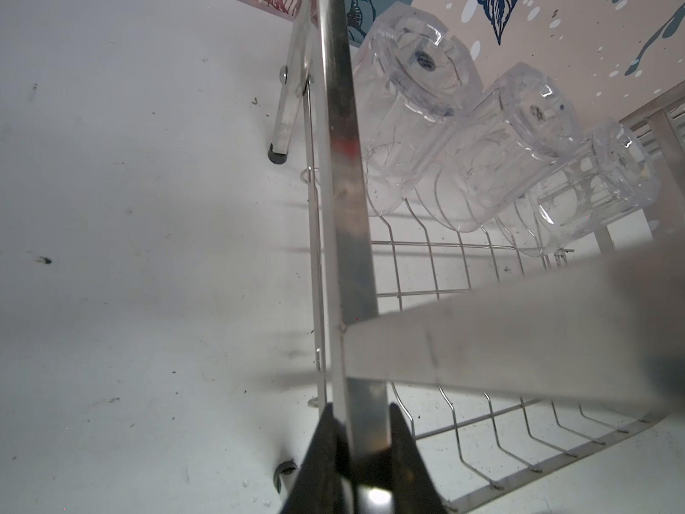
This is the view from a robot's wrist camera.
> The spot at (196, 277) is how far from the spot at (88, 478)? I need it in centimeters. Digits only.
11.1
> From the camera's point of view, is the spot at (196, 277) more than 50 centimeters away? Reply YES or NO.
NO
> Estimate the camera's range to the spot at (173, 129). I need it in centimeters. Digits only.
23.2
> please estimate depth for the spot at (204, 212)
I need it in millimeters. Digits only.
223
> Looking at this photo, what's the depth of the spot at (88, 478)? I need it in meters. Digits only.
0.165
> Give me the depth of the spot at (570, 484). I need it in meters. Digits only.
0.273
